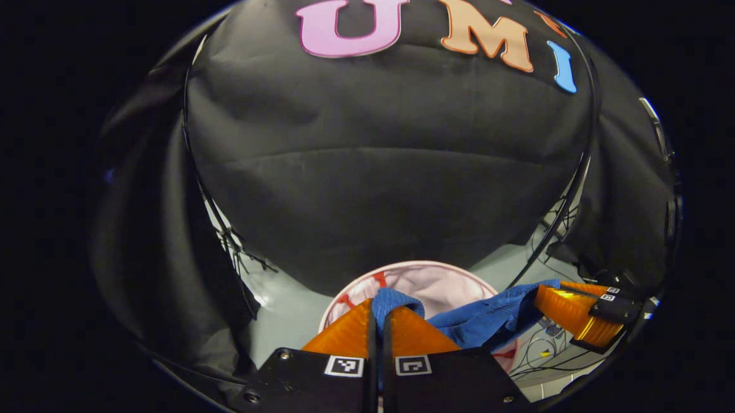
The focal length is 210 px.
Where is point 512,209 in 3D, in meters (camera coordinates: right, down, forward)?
(0.508, 0.007, 0.581)

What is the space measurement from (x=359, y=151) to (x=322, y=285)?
624 mm

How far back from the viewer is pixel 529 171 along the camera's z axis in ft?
1.621

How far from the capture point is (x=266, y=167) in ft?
1.585

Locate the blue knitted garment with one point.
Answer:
(482, 315)

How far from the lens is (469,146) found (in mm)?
475

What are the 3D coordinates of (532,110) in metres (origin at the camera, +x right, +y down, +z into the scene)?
(0.477, -0.334, 0.381)

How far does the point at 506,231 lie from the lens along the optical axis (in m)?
0.653

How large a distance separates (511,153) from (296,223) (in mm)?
692

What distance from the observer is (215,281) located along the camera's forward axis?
0.476m

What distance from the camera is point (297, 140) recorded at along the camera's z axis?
45.8cm

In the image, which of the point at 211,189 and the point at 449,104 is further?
the point at 211,189

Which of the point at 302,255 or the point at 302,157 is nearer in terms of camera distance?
the point at 302,157

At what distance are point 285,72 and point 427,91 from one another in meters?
0.347

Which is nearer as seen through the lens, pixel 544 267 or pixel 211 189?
pixel 211 189

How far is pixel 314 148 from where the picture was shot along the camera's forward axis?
0.473 m

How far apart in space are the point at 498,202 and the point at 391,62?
0.571m

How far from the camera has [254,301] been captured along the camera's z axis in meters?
0.695
